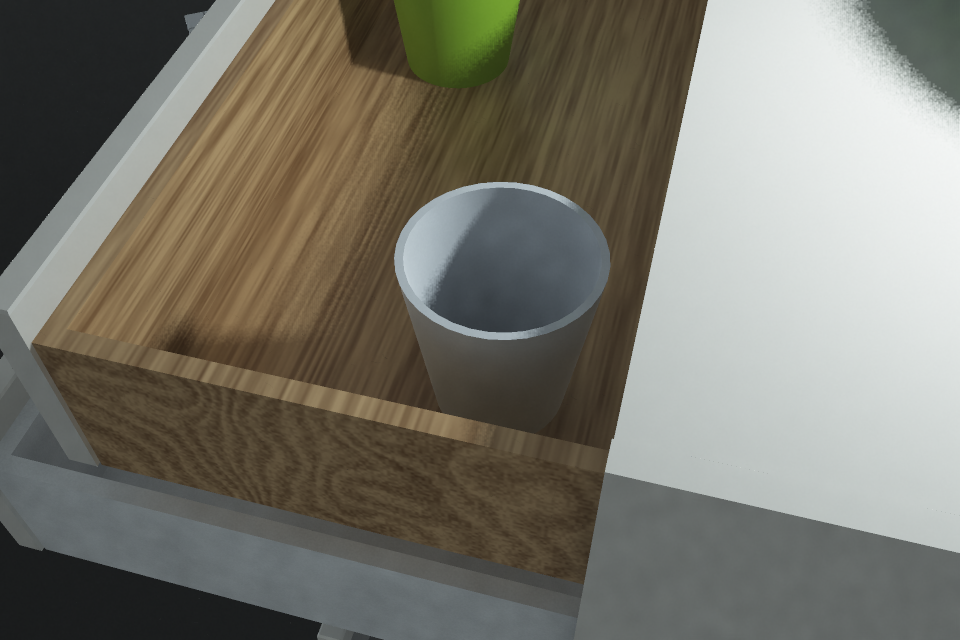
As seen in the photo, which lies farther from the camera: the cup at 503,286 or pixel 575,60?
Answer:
pixel 575,60
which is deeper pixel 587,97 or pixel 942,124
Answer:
pixel 587,97
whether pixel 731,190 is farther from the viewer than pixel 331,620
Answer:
nope
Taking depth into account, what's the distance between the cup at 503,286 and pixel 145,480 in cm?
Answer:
22.1
